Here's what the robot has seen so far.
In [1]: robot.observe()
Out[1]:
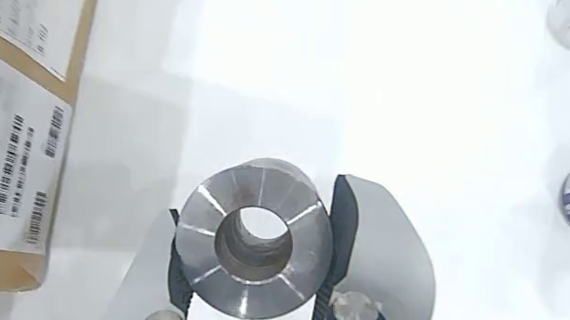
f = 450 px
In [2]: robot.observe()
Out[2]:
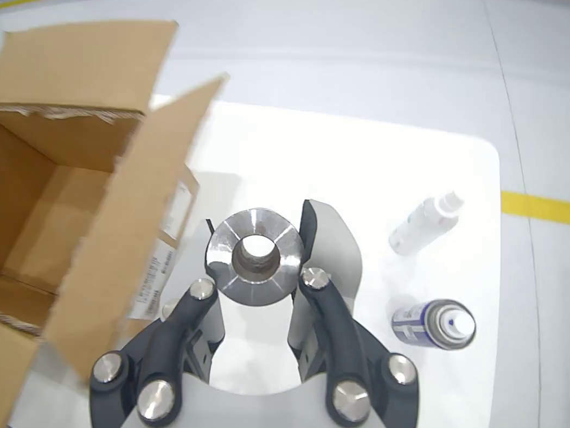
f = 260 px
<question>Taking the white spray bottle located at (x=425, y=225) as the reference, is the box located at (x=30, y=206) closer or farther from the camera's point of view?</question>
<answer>farther</answer>
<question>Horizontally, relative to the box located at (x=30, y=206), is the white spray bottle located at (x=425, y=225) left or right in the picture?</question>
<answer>right</answer>
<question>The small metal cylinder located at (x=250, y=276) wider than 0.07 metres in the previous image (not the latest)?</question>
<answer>no</answer>
